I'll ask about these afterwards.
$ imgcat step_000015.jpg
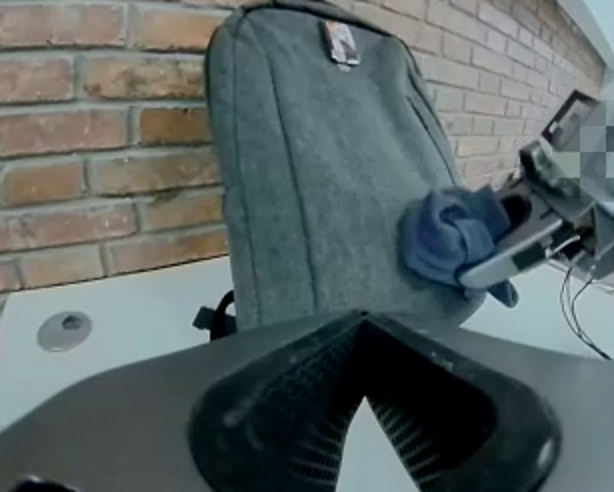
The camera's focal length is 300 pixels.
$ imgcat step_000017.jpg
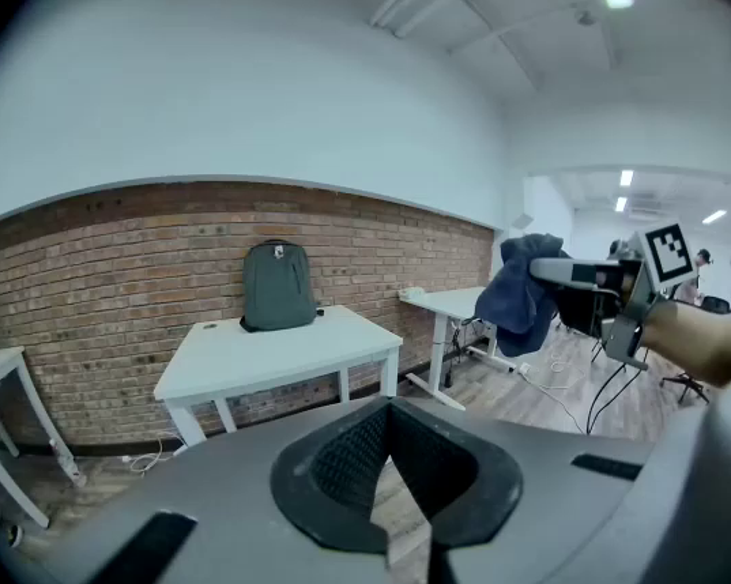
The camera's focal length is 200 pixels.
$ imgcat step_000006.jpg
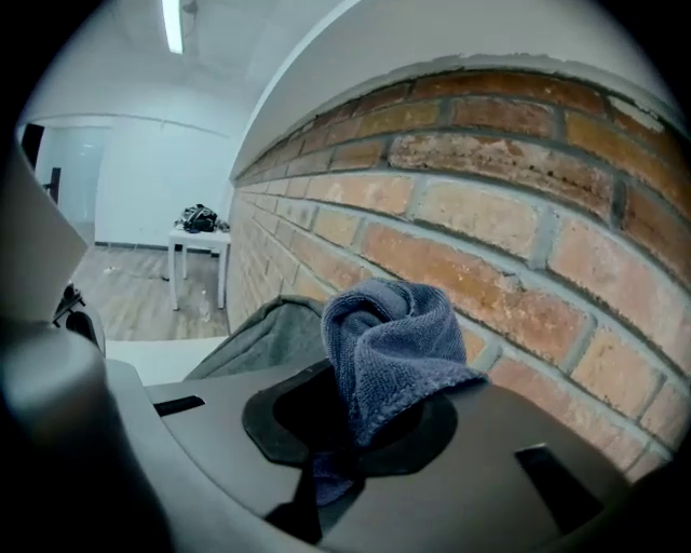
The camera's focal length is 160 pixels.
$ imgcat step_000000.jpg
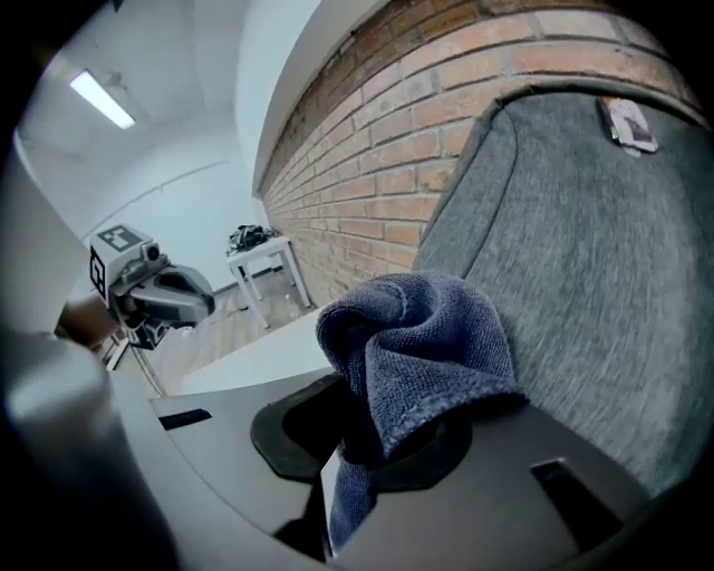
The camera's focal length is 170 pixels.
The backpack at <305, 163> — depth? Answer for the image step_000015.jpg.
9.3 in

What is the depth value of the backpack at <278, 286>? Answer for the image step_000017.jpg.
33.1 in

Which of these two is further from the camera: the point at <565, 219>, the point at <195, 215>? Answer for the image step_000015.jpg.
the point at <195, 215>

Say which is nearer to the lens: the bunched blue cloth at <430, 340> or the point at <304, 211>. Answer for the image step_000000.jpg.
the bunched blue cloth at <430, 340>

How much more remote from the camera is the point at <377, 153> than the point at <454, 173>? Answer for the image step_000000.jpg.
8.0 in

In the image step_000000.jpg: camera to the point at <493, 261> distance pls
2.9 in

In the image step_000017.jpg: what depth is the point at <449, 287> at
69.9 in

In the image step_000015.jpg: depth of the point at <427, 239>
9.4 in

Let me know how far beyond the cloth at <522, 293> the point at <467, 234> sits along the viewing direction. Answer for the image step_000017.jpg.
62.6 in

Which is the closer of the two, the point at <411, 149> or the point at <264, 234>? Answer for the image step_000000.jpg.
the point at <411, 149>

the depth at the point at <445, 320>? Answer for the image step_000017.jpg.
49.8 in

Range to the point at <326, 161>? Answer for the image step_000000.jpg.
20.1 in

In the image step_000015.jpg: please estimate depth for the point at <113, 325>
13.5 in

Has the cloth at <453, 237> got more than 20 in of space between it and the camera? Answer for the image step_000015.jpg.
no

